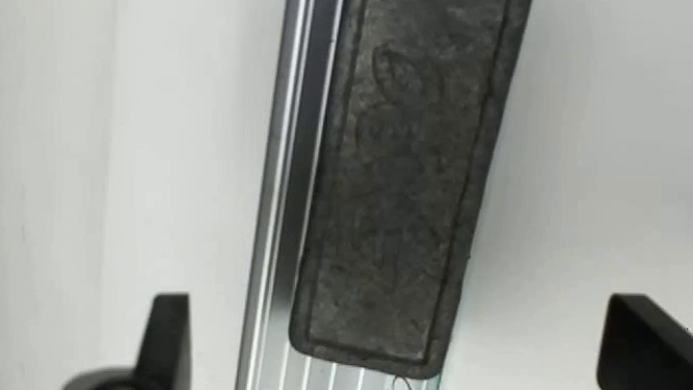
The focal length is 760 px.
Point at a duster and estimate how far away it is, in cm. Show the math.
Location: (411, 151)
Opposite edges: (319, 146), (487, 175)
Span in the image = sqrt((487 - 319)^2 + (175 - 146)^2) = 170 px
True span: about 4.8 cm
Distance from the camera = focal length * true span / span in the image = 760 * 4.8 / 170 = 21.5 cm
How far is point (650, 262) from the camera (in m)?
0.210
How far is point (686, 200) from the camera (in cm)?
20.1
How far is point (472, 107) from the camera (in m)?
0.207
